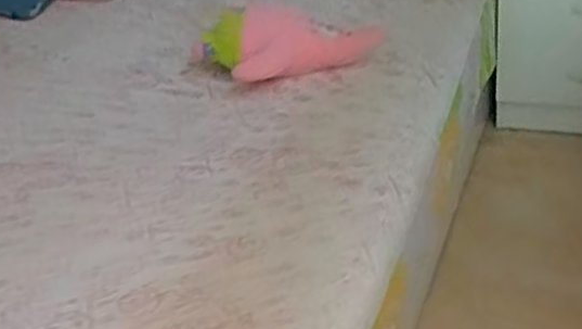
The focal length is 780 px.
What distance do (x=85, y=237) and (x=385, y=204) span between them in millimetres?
497

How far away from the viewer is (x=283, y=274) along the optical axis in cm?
113.4

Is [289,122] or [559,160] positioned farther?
[559,160]

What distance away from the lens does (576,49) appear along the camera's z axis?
2.019 metres

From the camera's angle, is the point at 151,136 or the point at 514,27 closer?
the point at 151,136

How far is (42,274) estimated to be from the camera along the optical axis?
3.932 ft

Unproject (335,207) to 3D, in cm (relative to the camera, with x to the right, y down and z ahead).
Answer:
(7.1, 6.9, 124.8)

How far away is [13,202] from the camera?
1402 mm

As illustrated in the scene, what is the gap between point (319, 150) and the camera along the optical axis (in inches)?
55.21

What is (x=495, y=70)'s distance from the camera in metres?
2.170

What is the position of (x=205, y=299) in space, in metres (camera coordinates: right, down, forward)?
(-0.122, 0.192, 1.106)

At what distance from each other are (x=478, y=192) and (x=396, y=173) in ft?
2.529

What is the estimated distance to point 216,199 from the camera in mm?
1320

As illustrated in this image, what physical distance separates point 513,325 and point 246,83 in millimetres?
766

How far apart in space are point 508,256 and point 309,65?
0.647 metres

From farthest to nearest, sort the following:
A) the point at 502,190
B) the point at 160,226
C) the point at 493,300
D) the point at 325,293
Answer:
the point at 502,190 > the point at 493,300 > the point at 160,226 > the point at 325,293

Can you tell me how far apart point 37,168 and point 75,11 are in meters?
0.800

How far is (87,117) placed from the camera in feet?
5.306

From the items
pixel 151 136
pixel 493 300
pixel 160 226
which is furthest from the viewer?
pixel 493 300

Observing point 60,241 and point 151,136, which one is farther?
point 151,136

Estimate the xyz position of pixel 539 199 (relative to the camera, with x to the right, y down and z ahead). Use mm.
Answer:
(621, 87, 1964)

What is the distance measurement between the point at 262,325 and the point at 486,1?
1.226m

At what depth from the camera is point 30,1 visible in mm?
2501
